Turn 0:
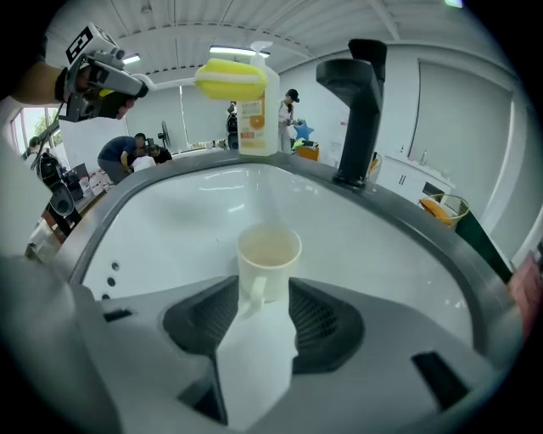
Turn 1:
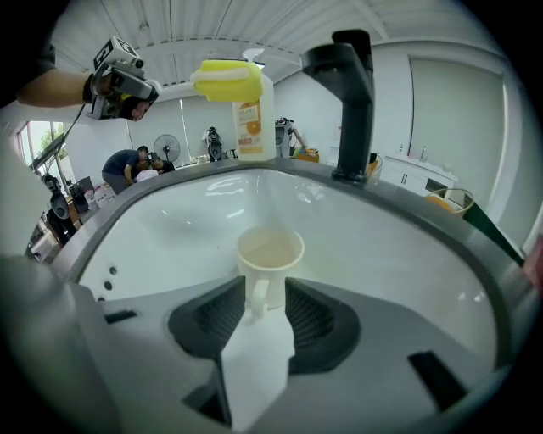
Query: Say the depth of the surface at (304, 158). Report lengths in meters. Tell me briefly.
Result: Roughly 2.7 m.
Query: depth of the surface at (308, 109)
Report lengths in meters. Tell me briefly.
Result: The camera is 2.4 m from the surface at (308, 109).
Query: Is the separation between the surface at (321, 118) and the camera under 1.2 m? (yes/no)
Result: No.
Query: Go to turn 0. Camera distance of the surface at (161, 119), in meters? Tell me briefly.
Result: It's about 2.4 m away.
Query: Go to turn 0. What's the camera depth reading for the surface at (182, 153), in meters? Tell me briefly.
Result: The camera is 3.3 m from the surface at (182, 153).
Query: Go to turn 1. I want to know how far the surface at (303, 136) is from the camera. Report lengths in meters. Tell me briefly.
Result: About 2.9 m.
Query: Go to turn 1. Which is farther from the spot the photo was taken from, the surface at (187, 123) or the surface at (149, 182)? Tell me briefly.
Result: the surface at (187, 123)
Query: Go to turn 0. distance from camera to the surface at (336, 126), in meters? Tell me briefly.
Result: The depth is 2.1 m.
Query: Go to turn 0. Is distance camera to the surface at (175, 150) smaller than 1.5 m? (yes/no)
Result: No.
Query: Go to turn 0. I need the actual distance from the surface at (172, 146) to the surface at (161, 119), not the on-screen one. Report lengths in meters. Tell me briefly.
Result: Somewhere around 0.8 m.
